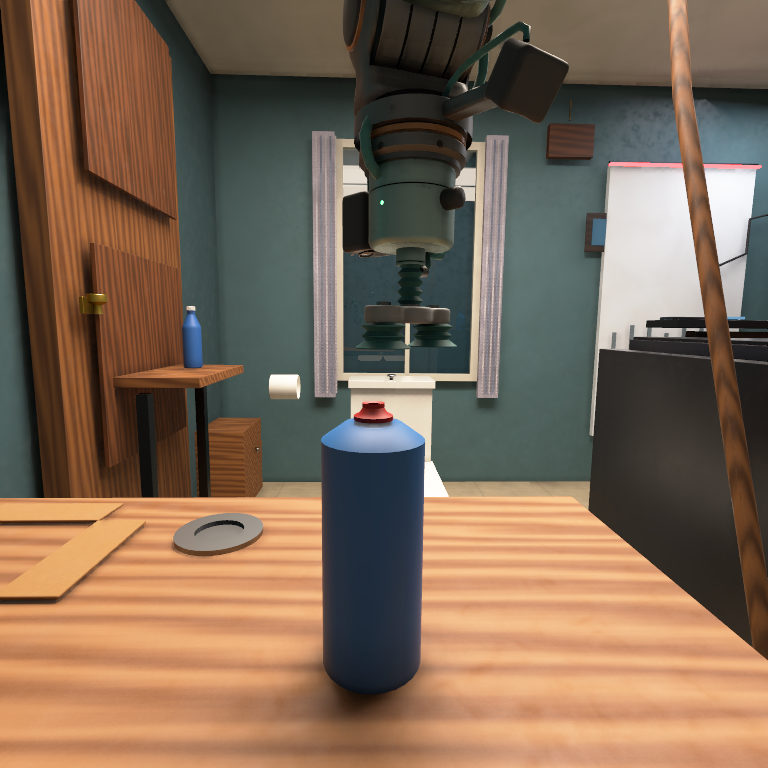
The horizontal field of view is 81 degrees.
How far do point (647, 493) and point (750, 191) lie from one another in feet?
9.212

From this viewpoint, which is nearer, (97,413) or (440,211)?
(440,211)

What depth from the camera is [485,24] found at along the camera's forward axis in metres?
0.244

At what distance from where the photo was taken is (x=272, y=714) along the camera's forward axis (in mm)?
286

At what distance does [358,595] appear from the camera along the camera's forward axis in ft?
0.966

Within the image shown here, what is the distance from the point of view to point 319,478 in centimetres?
315.6

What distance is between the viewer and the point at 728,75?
277.1 centimetres

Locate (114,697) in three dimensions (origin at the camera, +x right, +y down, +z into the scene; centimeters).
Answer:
(-18.0, 20.9, 29.8)

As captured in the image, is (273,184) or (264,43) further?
(273,184)

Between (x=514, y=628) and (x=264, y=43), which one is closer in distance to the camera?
(x=514, y=628)

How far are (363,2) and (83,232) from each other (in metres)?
1.517

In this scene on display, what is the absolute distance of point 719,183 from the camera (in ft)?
9.597

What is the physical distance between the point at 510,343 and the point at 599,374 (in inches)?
59.98

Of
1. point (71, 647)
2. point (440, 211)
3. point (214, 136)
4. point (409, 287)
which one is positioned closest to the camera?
point (440, 211)

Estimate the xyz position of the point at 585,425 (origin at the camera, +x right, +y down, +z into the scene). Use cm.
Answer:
(143.0, 29.5, 316.9)

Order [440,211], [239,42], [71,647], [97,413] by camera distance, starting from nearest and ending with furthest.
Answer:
1. [440,211]
2. [71,647]
3. [97,413]
4. [239,42]

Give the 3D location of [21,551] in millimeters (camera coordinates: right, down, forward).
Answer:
(-396, 183, 488)

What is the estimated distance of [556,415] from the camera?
10.345 feet

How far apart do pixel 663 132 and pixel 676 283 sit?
98.9 centimetres

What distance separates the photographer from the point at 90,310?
4.443 ft

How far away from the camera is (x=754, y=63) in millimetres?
2645

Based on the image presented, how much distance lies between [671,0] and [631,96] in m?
2.343

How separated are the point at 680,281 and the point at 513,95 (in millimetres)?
3458
